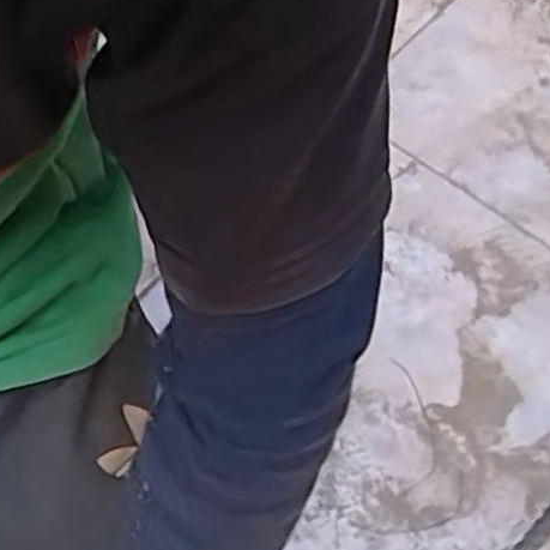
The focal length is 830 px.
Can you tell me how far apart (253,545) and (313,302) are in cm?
10.1

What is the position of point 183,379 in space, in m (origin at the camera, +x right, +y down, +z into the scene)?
(-0.038, 0.043, 0.351)

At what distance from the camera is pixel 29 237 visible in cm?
43.2

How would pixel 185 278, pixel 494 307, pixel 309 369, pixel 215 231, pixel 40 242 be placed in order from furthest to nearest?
pixel 494 307, pixel 40 242, pixel 309 369, pixel 185 278, pixel 215 231

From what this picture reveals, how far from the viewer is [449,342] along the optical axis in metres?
0.790

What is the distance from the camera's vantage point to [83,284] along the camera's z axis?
1.478 feet

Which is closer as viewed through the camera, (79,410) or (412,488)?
(79,410)

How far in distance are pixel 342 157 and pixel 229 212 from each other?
4.4 centimetres

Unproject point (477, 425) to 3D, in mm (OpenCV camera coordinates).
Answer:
(179, 132, 742)

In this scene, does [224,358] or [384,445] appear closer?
[224,358]

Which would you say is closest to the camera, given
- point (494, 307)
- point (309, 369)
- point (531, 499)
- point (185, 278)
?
point (185, 278)

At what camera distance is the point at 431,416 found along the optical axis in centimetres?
75.0

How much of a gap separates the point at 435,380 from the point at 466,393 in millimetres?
30

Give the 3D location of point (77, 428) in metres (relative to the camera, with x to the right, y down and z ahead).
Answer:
(-0.109, 0.084, 0.467)

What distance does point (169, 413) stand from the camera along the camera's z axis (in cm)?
35.6

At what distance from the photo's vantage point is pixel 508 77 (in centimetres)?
96.1

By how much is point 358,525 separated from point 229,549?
15.49 inches

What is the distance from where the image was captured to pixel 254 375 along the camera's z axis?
332mm

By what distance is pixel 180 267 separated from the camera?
29.4 cm

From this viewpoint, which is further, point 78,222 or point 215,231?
point 78,222

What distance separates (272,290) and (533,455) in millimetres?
529

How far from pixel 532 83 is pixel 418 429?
442 mm

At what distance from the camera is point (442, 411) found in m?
0.751
